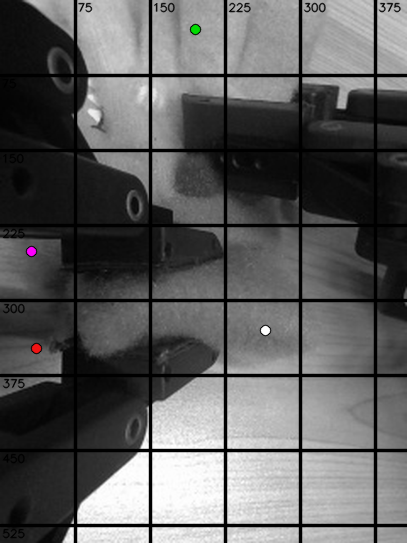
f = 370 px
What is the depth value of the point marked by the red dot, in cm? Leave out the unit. 9.9
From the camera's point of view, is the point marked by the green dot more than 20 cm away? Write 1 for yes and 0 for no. 0
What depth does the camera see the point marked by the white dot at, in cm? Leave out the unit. 9.1
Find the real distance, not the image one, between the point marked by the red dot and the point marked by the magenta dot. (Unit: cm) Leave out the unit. 2.6
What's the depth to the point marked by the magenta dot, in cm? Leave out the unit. 10.2
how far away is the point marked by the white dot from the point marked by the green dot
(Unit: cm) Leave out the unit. 8.3
